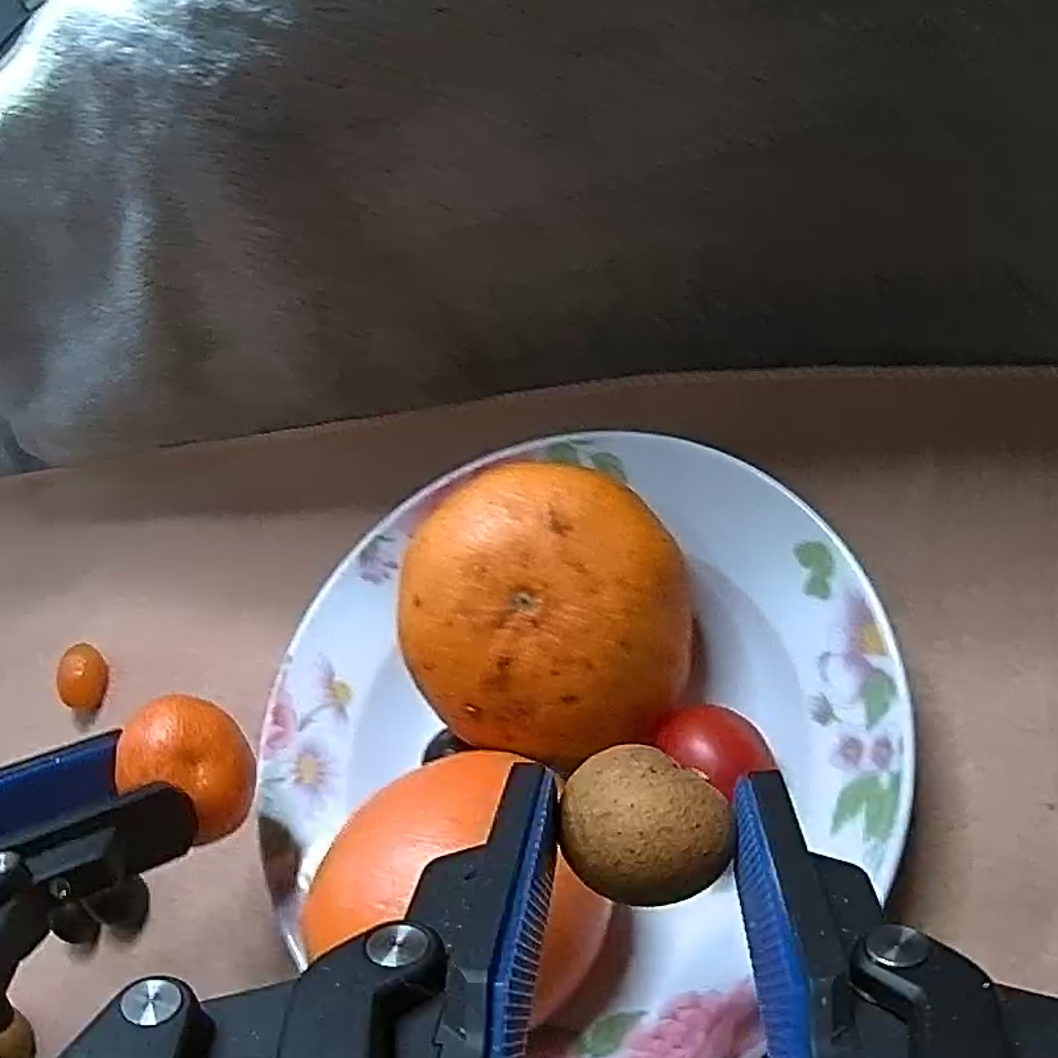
Q1. Suppose someone insists the red tomato at (707, 739) is not closer to the camera than the small brown fruit at (647, 834). Are they wrong or right?
A1. right

Q2. If the right half of the photo were blacked out, could you still see the red tomato at (707, 739)?
A2. no

Q3. If x were measured leftward from the right edge, which of the red tomato at (707, 739) and the image centre would have the higher x, the centre or the object?
A3. the centre

